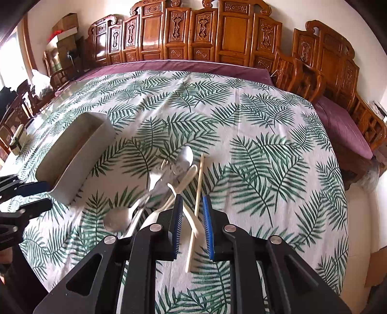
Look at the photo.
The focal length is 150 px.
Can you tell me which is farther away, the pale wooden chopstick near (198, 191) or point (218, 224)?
The pale wooden chopstick near (198, 191).

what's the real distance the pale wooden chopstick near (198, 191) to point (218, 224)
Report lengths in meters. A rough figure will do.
0.14 m.

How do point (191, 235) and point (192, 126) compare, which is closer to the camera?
Point (191, 235).

